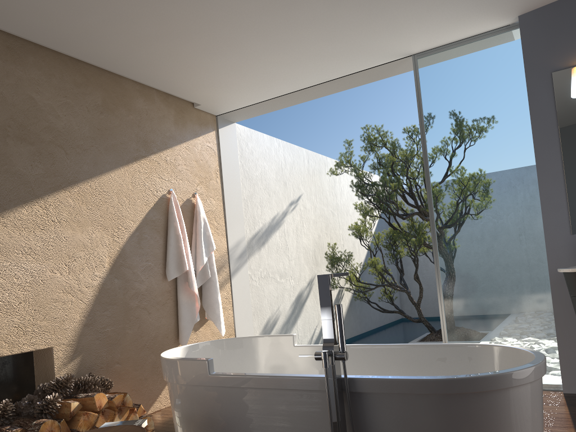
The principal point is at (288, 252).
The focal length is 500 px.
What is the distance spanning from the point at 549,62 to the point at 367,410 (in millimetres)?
3270

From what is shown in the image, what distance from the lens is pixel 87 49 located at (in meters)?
3.87

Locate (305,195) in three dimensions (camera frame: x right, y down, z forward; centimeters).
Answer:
(25, -84, 736)

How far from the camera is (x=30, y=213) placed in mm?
3624

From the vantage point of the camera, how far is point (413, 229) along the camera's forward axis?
701 centimetres

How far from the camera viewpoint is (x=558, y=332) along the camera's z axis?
386 centimetres

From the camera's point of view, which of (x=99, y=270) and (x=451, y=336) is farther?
(x=451, y=336)

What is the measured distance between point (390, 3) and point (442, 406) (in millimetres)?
2929

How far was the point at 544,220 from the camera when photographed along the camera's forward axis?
390 centimetres

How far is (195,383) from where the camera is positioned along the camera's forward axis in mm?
2565

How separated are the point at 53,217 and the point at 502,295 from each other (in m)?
3.65

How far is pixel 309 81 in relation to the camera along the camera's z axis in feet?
16.2

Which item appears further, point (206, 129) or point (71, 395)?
point (206, 129)

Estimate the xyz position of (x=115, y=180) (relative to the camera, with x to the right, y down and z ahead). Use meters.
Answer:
(-1.50, -0.62, 4.32)

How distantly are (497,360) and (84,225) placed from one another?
317 centimetres

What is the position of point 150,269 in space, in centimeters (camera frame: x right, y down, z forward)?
(-126, 16, 457)

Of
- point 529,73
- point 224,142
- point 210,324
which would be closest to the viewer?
point 529,73

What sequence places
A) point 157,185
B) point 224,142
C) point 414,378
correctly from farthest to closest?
point 224,142 > point 157,185 > point 414,378

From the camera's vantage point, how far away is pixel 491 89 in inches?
166

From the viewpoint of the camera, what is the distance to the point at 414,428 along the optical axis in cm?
202

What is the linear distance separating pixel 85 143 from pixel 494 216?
3466 millimetres

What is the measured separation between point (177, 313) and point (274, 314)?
1.74 m

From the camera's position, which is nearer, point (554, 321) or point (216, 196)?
point (554, 321)
